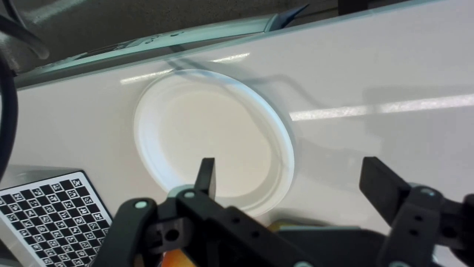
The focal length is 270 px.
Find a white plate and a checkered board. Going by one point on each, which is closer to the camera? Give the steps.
White plate: at (218, 137), depth ≈ 35.4 cm
Checkered board: at (55, 218), depth ≈ 52.2 cm
Comparison: 35.4 < 52.2
Answer: white plate
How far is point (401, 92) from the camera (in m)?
0.263
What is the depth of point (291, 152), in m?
0.316
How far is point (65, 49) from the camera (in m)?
1.471
